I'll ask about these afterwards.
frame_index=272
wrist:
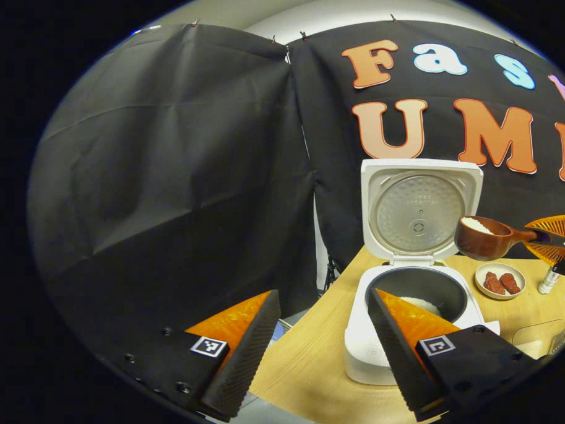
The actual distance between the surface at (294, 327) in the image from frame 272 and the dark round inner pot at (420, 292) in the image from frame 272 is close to 33.8 cm.
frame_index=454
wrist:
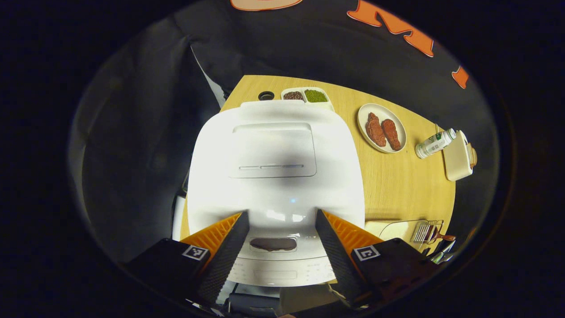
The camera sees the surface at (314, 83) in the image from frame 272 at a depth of 86.6 cm.
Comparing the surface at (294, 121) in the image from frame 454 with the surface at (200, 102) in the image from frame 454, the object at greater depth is the surface at (200, 102) in the image from frame 454.
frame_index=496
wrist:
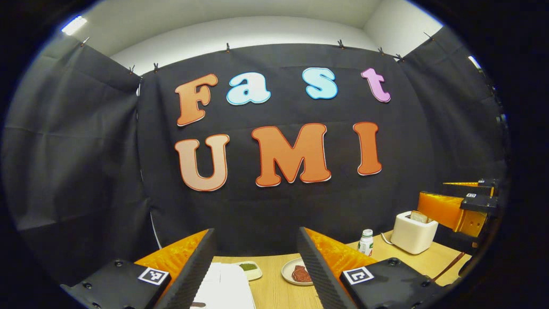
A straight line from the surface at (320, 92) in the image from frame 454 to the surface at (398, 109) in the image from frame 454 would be 37.3 cm long.
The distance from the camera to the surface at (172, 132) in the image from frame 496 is 83.4 cm.
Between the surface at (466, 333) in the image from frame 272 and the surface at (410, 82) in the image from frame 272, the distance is 94.2 cm.
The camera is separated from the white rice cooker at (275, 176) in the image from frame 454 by 15.6 cm.
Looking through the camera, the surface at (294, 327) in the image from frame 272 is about 43.8 cm away.
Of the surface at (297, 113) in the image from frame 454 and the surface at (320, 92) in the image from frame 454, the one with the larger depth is the surface at (320, 92) in the image from frame 454.
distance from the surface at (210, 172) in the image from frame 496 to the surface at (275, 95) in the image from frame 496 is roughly 55.9 cm
